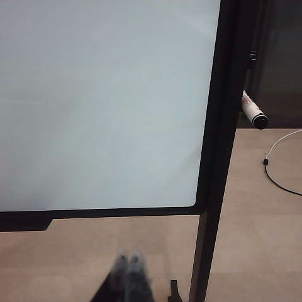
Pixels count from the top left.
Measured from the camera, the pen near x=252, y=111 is 31.4 cm away.
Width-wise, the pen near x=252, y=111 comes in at 1.6 cm.
